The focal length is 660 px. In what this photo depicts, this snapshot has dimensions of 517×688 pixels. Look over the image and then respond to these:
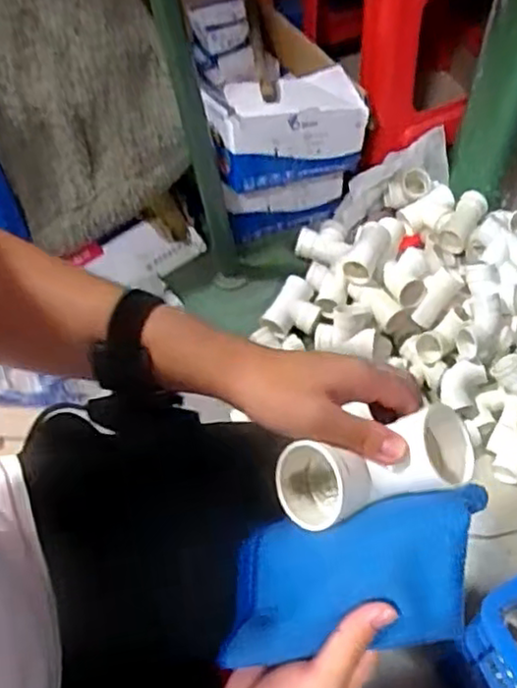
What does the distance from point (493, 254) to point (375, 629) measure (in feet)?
3.259

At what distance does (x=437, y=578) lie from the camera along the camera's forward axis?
0.344 m

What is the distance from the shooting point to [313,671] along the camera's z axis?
1.067 feet

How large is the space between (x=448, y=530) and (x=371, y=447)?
0.071 metres

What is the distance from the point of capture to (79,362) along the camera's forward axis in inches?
17.49

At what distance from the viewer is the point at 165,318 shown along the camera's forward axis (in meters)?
0.432

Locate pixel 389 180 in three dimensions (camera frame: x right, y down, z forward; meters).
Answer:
(0.269, -0.305, 1.346)

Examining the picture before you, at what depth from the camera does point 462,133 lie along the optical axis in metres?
1.342

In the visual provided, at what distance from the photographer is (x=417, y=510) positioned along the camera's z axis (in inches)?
14.87

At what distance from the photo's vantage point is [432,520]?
0.364m

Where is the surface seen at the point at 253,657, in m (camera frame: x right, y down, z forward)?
(-0.003, 0.180, 0.356)

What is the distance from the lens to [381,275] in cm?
122.5

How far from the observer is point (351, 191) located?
1.367 metres

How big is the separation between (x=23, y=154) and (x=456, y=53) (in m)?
0.984

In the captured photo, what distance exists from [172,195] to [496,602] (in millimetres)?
963

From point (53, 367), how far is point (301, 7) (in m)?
1.211

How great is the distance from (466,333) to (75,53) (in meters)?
0.709

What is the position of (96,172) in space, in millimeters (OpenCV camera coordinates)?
(-225, -238, 1116)
